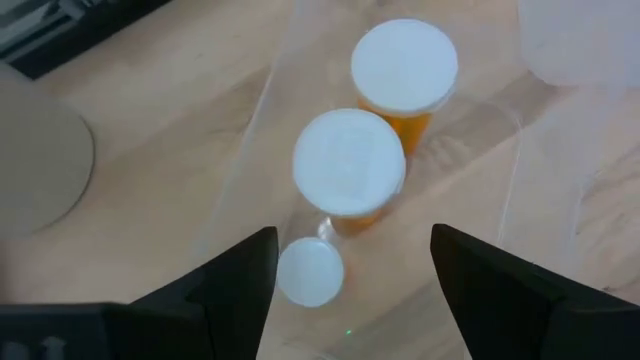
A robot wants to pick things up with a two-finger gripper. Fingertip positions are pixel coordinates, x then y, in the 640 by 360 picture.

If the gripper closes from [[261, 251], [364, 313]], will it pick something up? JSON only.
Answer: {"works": true}

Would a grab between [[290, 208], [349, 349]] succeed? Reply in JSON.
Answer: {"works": false, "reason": "blocked"}

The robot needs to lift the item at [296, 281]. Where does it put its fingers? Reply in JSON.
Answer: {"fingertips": [[273, 268], [366, 273]]}

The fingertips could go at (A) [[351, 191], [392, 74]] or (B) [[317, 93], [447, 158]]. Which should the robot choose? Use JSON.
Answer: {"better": "B", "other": "too_narrow"}

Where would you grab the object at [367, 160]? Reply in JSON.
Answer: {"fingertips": [[322, 111], [428, 164]]}

